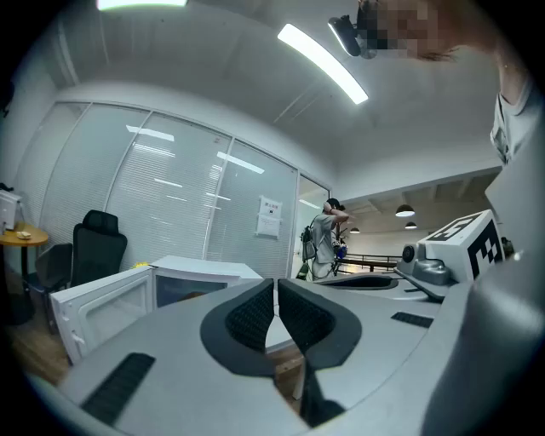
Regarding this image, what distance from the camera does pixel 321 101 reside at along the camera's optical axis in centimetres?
163.3

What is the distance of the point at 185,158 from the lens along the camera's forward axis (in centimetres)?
111.5

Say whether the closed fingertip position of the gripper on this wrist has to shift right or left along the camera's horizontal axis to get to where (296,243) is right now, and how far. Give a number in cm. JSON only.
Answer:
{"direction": "right", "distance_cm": 32.5}

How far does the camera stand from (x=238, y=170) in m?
1.434

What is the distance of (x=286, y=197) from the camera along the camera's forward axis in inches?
69.76

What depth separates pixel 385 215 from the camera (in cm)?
328.6

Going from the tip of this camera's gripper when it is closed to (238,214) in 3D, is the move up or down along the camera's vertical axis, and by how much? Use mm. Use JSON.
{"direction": "up", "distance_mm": 87}

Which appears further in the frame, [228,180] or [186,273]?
[228,180]

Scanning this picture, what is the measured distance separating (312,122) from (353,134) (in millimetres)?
911

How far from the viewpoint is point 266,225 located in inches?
60.44

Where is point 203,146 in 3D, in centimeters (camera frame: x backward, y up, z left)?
(-123.2, 80.1, 77.7)

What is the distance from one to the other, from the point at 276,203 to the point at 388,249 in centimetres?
389.7

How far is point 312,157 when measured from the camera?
2.221 metres

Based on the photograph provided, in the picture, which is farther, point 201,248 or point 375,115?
point 375,115

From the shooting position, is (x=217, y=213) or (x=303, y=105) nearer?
(x=217, y=213)

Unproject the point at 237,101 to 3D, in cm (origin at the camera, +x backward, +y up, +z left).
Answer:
(-149.8, 173.0, 54.0)

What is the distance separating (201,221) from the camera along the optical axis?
1.156 m

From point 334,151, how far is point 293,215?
2.107 metres

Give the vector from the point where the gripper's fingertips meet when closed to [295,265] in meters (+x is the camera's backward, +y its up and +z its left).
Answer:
(-1.609, -0.619, -0.296)

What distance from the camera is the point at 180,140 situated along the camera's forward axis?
1086 millimetres

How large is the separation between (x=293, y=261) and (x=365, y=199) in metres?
1.707

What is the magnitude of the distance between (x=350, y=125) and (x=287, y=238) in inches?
97.74

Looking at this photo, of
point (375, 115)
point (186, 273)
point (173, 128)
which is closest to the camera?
point (186, 273)

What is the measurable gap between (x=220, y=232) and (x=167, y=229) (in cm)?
51.5

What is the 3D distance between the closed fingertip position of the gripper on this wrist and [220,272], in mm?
463

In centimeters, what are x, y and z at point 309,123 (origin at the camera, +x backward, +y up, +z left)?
(-218.2, 186.6, -72.2)

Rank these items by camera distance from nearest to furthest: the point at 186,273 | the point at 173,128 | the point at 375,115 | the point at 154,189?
the point at 186,273 < the point at 154,189 < the point at 173,128 < the point at 375,115
